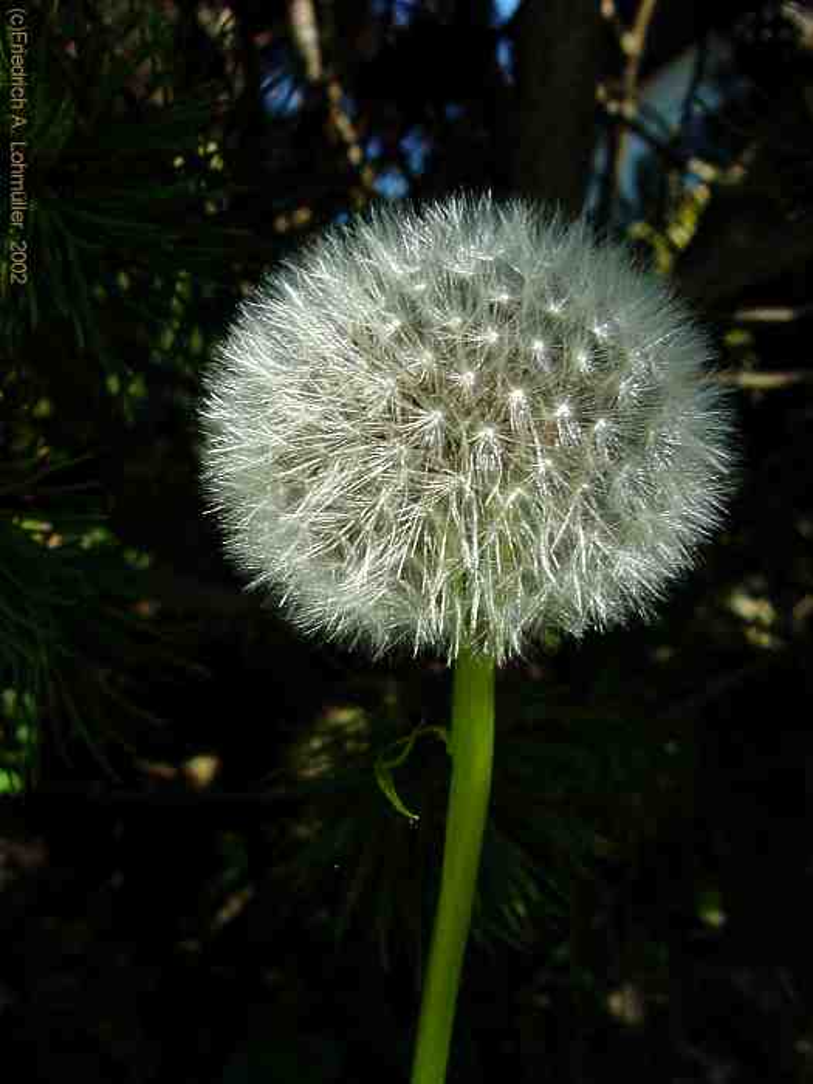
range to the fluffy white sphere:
145 mm
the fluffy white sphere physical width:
48 mm
